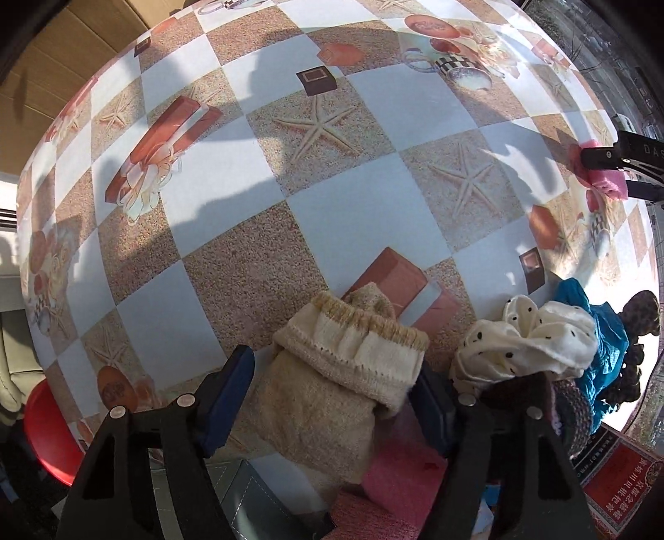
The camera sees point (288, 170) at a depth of 12.3 centimeters.
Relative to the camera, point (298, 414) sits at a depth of 8.2 centimeters.
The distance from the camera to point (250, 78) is 12.0 centimeters.
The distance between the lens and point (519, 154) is 11.9 centimeters.
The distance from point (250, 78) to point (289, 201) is 9.6 centimeters.
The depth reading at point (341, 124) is 12.1 centimeters.
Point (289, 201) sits 12.3 centimeters from the camera.
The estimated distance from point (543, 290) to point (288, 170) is 17.3 centimeters.
